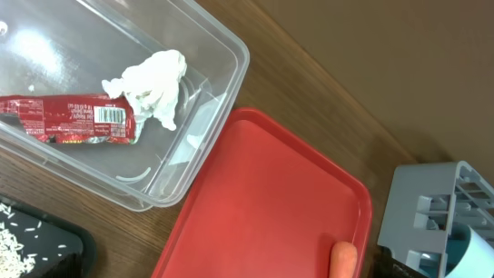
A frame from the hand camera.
If the robot's leftward approach in the camera view was meant to end in line with the red wrapper at (88, 118), which error did it make, overshot or stopped short? Return JSON. -> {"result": "stopped short"}
Is the white tissue at (147, 84) most distant from the right or left edge of the photo? Return JSON. -> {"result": "right"}
